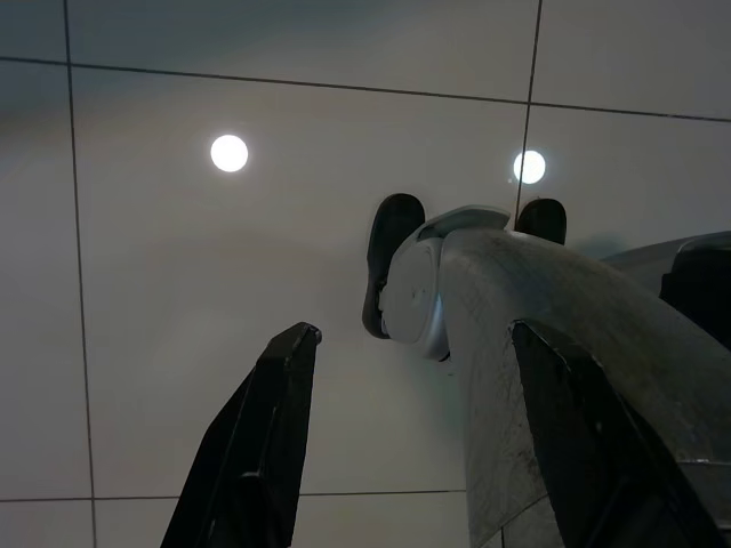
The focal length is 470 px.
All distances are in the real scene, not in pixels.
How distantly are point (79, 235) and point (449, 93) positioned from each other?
1.627ft

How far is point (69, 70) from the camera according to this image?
53.5 cm

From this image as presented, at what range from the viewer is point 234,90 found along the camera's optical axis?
1.832 ft

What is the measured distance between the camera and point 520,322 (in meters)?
0.11

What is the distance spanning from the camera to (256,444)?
7.3cm

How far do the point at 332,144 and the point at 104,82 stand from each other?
0.907 feet

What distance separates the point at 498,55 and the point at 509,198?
0.592 ft

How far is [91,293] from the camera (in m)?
0.58

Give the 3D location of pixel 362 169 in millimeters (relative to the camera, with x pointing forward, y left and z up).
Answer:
(592, 11, 130)

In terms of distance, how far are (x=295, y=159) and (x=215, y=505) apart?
54.9cm

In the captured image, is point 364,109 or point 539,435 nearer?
point 539,435

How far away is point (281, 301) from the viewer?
1.995 ft

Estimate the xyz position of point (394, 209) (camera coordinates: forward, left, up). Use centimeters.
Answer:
(58.3, -2.9, 7.7)

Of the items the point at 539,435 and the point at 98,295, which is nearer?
the point at 539,435

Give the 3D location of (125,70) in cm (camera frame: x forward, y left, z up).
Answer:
(54.3, 29.1, 23.7)

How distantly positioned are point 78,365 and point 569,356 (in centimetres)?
66.3

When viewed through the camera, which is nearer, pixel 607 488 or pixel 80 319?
pixel 607 488

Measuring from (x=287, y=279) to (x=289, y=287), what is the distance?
0.036ft

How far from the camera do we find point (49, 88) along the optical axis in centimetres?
53.5

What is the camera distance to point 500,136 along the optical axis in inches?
23.78

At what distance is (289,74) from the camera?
22.10 inches
